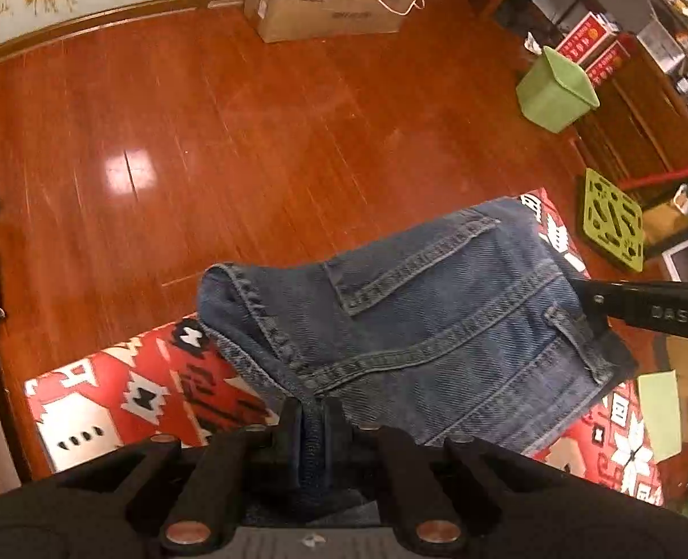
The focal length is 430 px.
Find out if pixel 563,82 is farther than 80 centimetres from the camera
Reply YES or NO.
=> YES
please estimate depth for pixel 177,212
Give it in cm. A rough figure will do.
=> 85 centimetres from the camera.
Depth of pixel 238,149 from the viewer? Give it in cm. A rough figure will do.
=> Around 95 centimetres.
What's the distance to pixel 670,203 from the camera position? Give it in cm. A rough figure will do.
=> I'd estimate 117 centimetres.
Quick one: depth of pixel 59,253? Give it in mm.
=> Depth: 728 millimetres.
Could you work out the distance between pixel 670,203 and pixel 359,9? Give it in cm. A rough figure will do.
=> About 122 centimetres apart.
